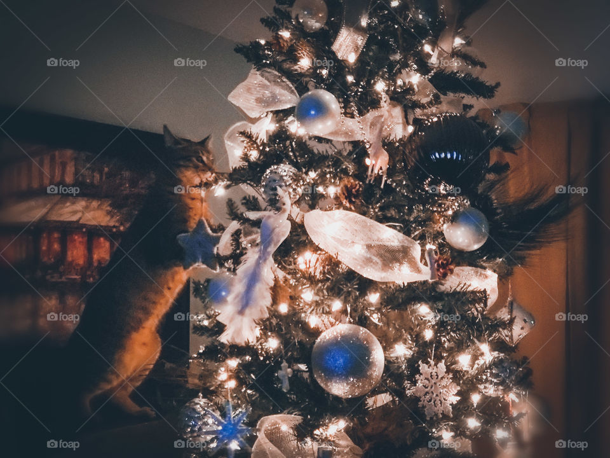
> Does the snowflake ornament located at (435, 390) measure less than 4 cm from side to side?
No
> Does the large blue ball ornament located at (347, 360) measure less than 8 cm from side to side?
No
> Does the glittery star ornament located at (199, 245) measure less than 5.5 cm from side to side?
No
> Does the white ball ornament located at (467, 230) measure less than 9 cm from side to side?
Yes
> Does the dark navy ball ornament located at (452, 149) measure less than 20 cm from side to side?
Yes
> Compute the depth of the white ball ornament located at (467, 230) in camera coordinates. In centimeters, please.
86.4 cm
